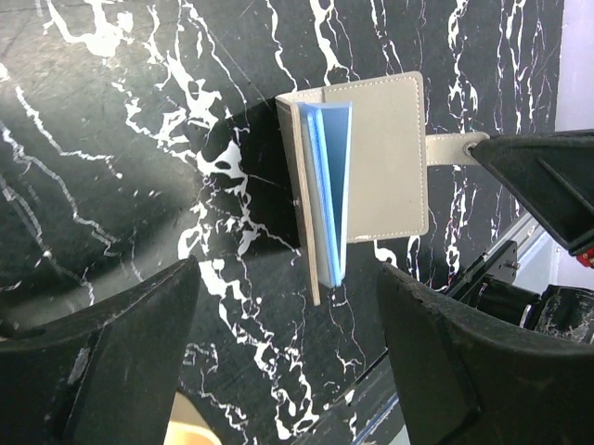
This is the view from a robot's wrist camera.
Operator: Pixel 409,209: less than 20 cm from camera?
A: No
B: Yes
Robot: A
Operator: What's the distance to pixel 300,402 from the camera position?
A: 19 cm
B: 30 cm
Robot: B
Operator: Is pixel 215,60 further away from the camera than pixel 141,324?
A: Yes
B: No
Robot: A
Operator: Tell me the distance from the viewpoint to pixel 311,175.
A: 18 cm
B: 36 cm
Robot: A
Operator: From this vantage point, how far off is pixel 526,247?
A: 54 cm
B: 36 cm
C: 81 cm
Robot: A
